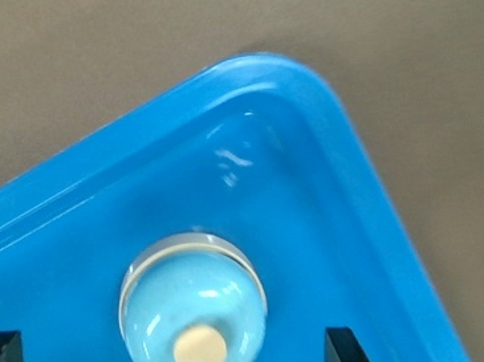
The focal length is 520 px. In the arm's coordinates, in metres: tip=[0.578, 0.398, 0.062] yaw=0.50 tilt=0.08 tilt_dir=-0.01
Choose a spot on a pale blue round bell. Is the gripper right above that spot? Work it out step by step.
Pale blue round bell: at (192, 313)
Spot straight below the gripper: (172, 297)
Error right in the image ≈ 0.007 m
Error up in the image ≈ -0.005 m
Image right, in the arm's axes = (cos(yaw), sin(yaw)) = (cos(0.50), sin(0.50)) = (0.878, 0.479)
Image up, in the arm's axes = (-sin(yaw), cos(yaw)) = (-0.479, 0.878)
Move = error right × image right + error up × image up = 0.007 × (0.878, 0.479) + (-0.005) × (-0.479, 0.878) = (0.009, -0.001) m
Goal = tip + move = (0.578, 0.398) + (0.009, -0.001) = (0.587, 0.397) m
Length of the move = √(0.009² + (-0.001)²) = 0.009 m
Lined up (within 0.02 m)? 0.009 < 0.02, so yes
